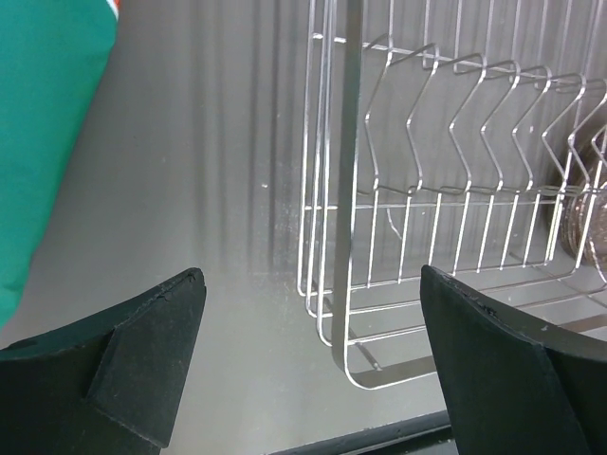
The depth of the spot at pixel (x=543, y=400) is 68 mm.
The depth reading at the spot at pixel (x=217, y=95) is 236 mm.
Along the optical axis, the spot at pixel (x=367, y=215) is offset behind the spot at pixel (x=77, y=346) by 229 mm.
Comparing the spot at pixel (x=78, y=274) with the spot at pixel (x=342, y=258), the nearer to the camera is the spot at pixel (x=342, y=258).
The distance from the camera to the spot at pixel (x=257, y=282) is 274 mm.
